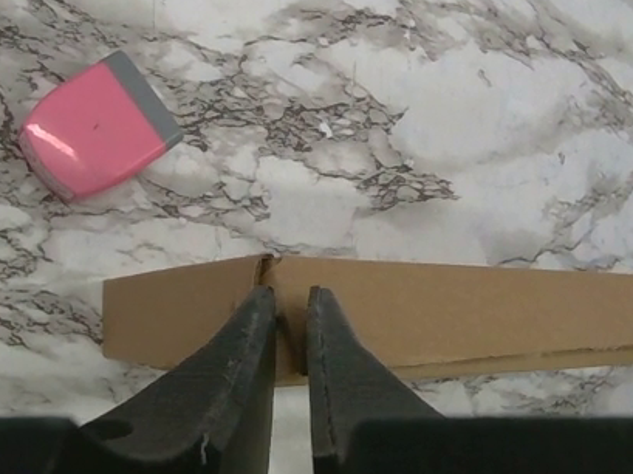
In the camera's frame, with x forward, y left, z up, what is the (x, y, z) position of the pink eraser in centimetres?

(25.3, 8.4, 3.4)

